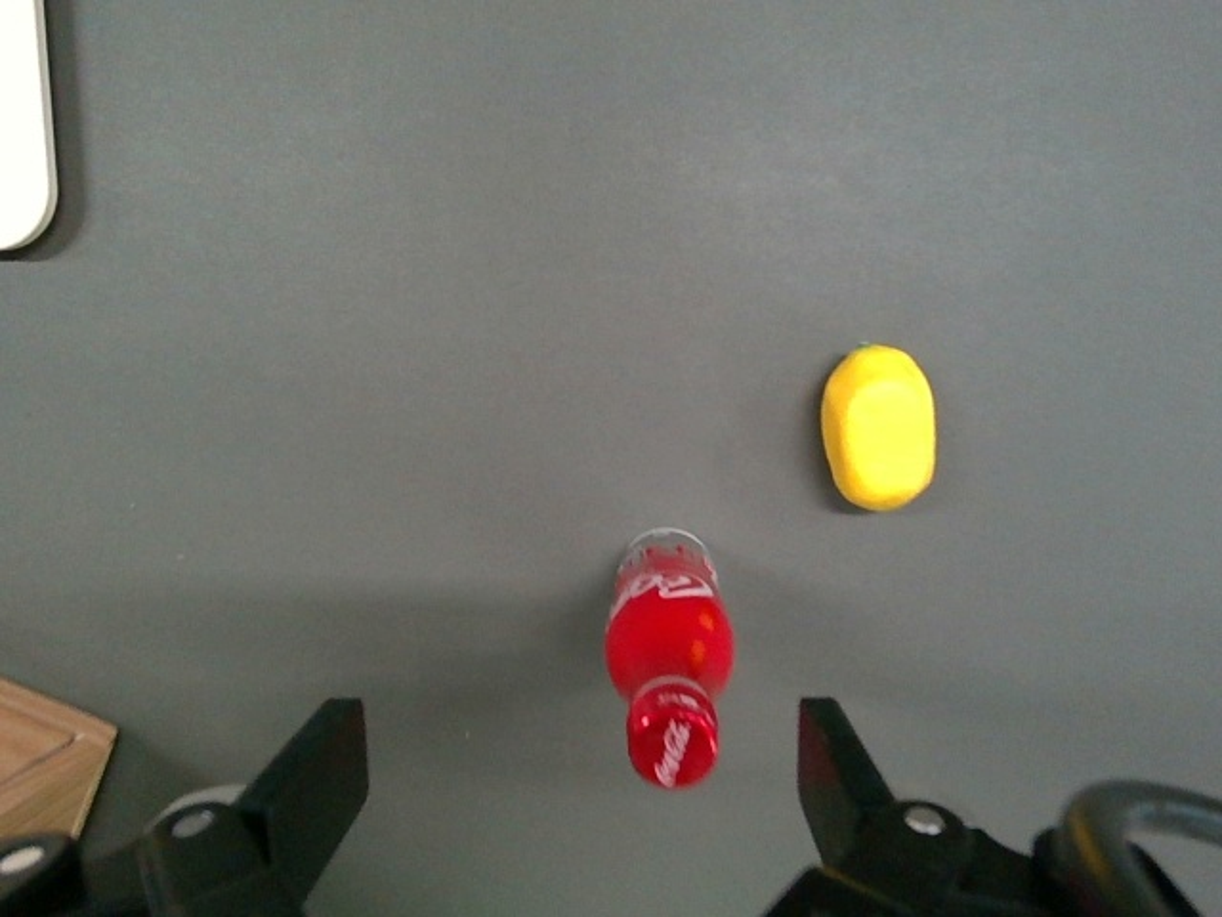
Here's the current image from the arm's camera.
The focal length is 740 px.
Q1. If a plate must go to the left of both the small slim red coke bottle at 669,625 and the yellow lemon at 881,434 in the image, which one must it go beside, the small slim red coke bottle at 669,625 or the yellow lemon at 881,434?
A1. The small slim red coke bottle

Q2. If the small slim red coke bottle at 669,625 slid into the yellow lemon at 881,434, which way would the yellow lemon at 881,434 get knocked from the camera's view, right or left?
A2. Right

